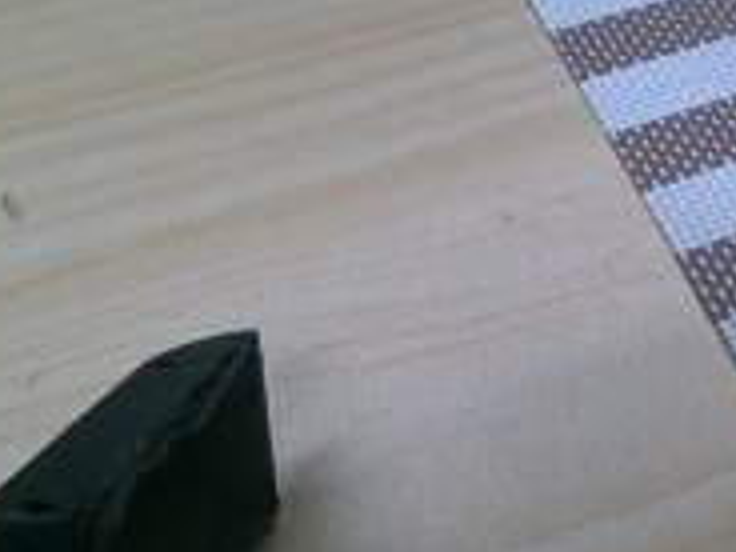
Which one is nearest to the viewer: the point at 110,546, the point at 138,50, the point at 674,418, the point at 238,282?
the point at 110,546

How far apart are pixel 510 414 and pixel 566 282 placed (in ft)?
0.068

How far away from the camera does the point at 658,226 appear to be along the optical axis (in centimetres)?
11.7

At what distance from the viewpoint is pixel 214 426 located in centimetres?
8.2

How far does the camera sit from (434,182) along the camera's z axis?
0.127 metres

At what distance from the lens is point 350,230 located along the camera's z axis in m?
0.125

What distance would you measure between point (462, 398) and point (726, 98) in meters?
0.063

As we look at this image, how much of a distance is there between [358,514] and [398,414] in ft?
0.044

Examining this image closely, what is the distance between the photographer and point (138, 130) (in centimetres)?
14.1

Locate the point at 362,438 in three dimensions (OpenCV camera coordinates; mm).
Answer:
(0, 20, 108)

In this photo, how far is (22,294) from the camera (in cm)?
12.7

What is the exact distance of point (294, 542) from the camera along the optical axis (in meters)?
0.102

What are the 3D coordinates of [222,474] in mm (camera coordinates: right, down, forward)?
(-13, 18, 83)

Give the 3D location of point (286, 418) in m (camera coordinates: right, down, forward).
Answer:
(-0.010, 0.018, 0.111)

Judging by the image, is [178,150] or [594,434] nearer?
[594,434]

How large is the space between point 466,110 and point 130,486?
8.3cm

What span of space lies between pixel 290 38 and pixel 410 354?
0.201ft

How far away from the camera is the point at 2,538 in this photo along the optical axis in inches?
2.61

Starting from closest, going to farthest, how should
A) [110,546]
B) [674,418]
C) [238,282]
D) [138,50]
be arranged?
[110,546], [674,418], [238,282], [138,50]

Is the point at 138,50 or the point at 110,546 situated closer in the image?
the point at 110,546

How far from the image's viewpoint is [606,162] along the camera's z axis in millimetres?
124

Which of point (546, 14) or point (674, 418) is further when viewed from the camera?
point (546, 14)

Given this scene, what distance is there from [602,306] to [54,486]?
7.0 centimetres
